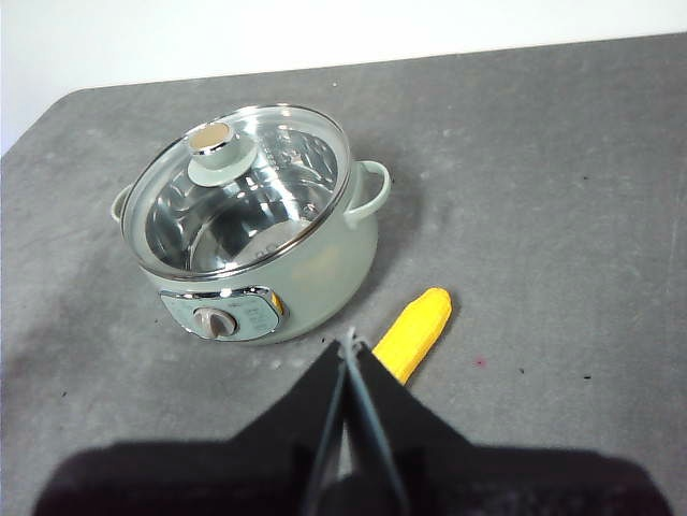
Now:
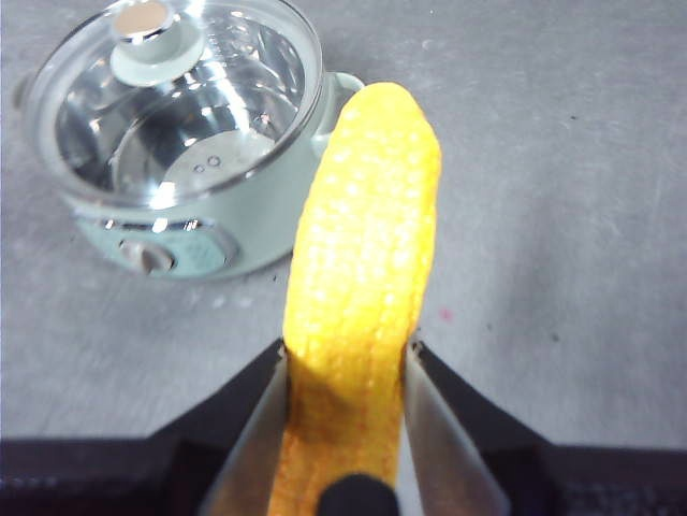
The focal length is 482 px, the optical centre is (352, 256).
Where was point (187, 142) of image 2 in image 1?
[250, 233]
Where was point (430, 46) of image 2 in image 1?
[451, 134]
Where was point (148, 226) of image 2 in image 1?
[216, 293]
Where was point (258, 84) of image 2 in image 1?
[303, 180]
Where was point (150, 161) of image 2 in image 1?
[220, 249]
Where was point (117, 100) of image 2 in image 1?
[195, 203]
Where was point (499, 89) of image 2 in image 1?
[514, 162]
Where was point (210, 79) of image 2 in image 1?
[266, 180]
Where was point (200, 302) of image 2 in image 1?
[260, 365]
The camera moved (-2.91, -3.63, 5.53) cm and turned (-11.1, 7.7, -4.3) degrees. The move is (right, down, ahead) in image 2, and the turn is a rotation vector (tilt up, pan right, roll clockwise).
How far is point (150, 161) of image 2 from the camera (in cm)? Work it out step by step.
Match in image 1: (220, 249)
Lens distortion: small
With the camera's turn undone = (220, 249) rotated by (11.1, -7.7, 4.3) degrees = (147, 138)
Shift in y = 138 - 161 = -23 px
Pixels from centre = 138 - 256 = -118 px
Depth = (focal length × move down - pixels from centre × move ahead) / shift = (482 × (-3.63) - (-118) × 5.53) / (-23) = (-1749.66 - (-652.54)) / (-23) = -1097.12 / (-23) = 47.7 cm
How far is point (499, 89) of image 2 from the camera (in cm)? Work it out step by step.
Match in image 1: (514, 162)
Lens distortion: small
With the camera's turn undone = (514, 162) rotated by (11.1, -7.7, 4.3) degrees = (462, 76)
Shift in x = 462 - 499 = -37 px
Pixels from centre = 462 - 352 = 110 px
Depth = (focal length × move right - pixels from centre × move ahead) / shift = (482 × (-2.91) - 110 × 5.53) / (-37) = (-1402.62 - 608.3) / (-37) = -2010.92 / (-37) = 54.3 cm
